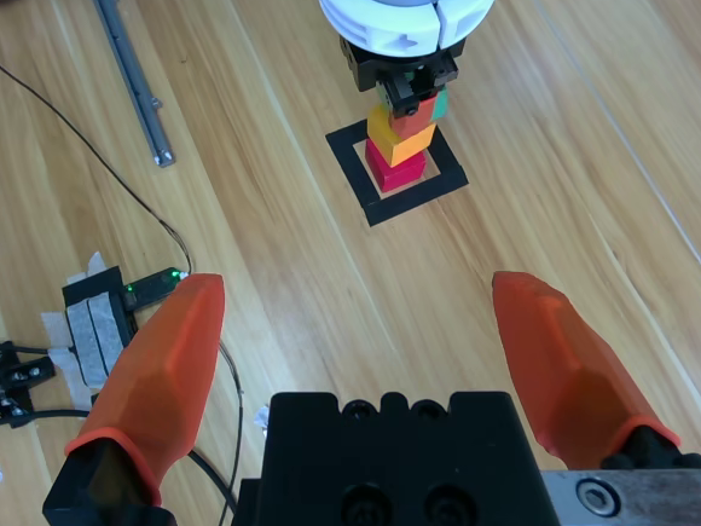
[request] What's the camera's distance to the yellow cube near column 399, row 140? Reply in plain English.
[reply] Estimated at 36.2 centimetres.
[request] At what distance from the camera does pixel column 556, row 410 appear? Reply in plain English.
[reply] Approximately 10.8 centimetres.
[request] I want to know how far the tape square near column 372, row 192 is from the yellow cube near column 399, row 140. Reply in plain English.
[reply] Approximately 9.2 centimetres.
